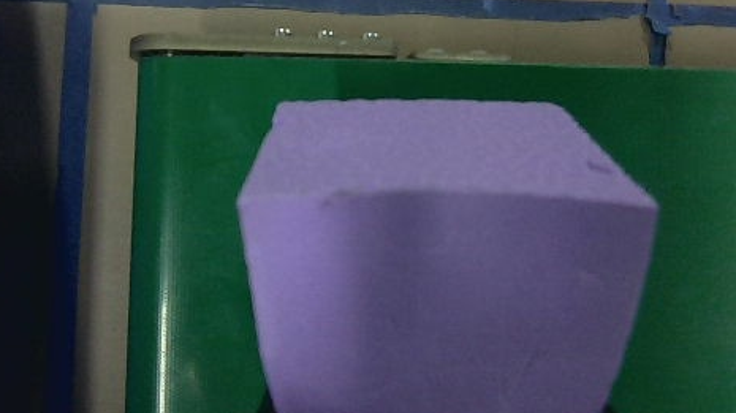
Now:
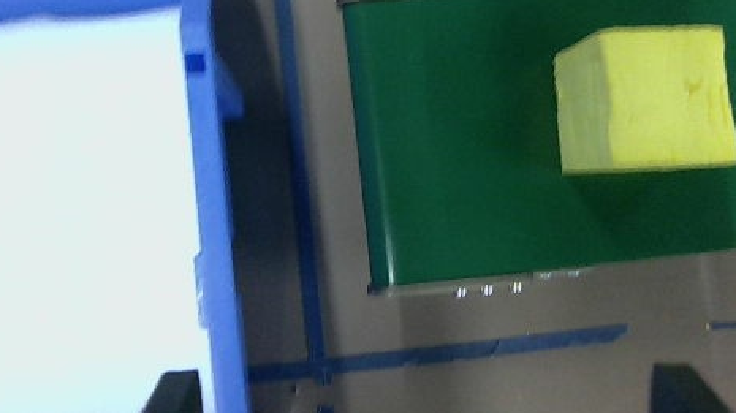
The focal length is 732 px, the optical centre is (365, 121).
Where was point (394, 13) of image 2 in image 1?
[225, 76]
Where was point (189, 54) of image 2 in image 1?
out of view
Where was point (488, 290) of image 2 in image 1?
out of view
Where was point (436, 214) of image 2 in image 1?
out of view
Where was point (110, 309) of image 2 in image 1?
out of view
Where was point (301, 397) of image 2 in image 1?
out of view
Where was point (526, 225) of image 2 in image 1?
out of view
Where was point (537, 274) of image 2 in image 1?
out of view
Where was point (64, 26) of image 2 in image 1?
out of view
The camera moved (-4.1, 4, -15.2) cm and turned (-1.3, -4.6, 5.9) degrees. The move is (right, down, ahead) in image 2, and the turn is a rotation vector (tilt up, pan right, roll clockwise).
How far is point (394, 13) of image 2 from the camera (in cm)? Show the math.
In image 1: (225, 76)
Lens distortion: small
Corrected for the turn = (225, 76) rotated by (1.3, 4.6, -5.9) degrees = (280, 71)
Shift in x = 280 - 394 = -114 px
Pixels from centre = 280 - 365 = -85 px
Depth = (focal length * move right - pixels from centre * move ahead) / shift = (732 * (-4.1) - (-85) * (-15.2)) / (-114) = (-3001.2 - 1292) / (-114) = -4293.2 / (-114) = 37.7 cm
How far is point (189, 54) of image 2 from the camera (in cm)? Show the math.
In image 1: out of view, so can't triangulate
Depth ~ 29.8 cm
